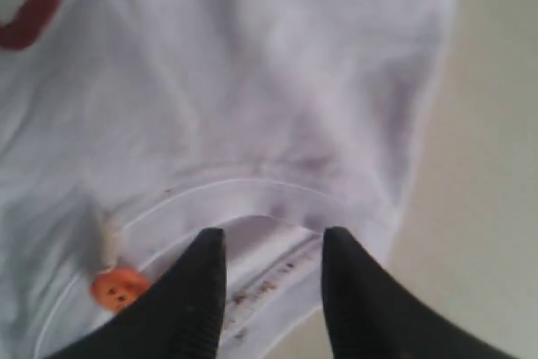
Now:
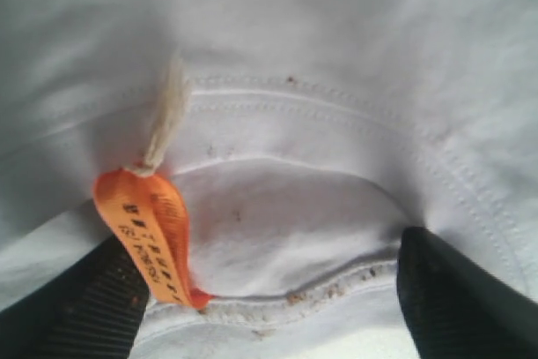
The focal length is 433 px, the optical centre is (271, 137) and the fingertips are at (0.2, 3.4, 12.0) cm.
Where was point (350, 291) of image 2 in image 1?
[280, 283]
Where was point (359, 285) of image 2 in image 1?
[285, 276]
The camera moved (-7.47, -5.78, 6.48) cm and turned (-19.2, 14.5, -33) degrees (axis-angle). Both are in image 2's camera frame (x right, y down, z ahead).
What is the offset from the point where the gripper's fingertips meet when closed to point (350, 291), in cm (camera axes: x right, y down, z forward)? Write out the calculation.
Match in image 1: (280, 283)
Lens distortion: small
Corrected for the turn = (280, 283) rotated by (19.2, -14.5, 33) degrees = (135, 93)
Disparity in x = 135 - 350 = -215 px
Pixels from centre = 135 - 271 = -136 px
Depth = (focal length × move right - pixels from centre × move ahead) / disparity = (433 × (-7.47) - (-136) × 6.48) / (-215) = (-3234.51 - (-881.28)) / (-215) = -2353.23 / (-215) = 10.9 cm
Right of the camera = (x - centre x) × depth / focal length = (350 - 271) × 10.9 / 433 = 2.0 cm
Down from the camera = (y - centre y) × depth / focal length = (291 - 137) × 10.9 / 433 = 3.9 cm
From the fingertips = (right, down, depth) - fingertips = (2.0, 3.9, 10.9) - (0.2, 3.4, 12.0) = (1.8, 0.5, -1.1) cm
Between the fingers? yes
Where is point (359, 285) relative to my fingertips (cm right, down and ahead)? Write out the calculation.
Match in image 1: (285, 276)
Lens distortion: small
Corrected for the turn = (285, 276) rotated by (19.2, -14.5, 33) degrees = (143, 90)
Disparity in x = 143 - 359 = -216 px
Pixels from centre = 143 - 271 = -128 px
Depth = (focal length × move right - pixels from centre × move ahead) / disparity = (433 × (-7.47) - (-128) × 6.48) / (-216) = (-3234.51 - (-829.44)) / (-216) = -2405.07 / (-216) = 11.1 cm
Right of the camera = (x - centre x) × depth / focal length = (359 - 271) × 11.1 / 433 = 2.3 cm
Down from the camera = (y - centre y) × depth / focal length = (285 - 137) × 11.1 / 433 = 3.8 cm
From the fingertips = (right, down, depth) - fingertips = (2.3, 3.8, 11.1) - (0.2, 3.4, 12.0) = (2.1, 0.4, -0.9) cm
Between the fingers? maybe
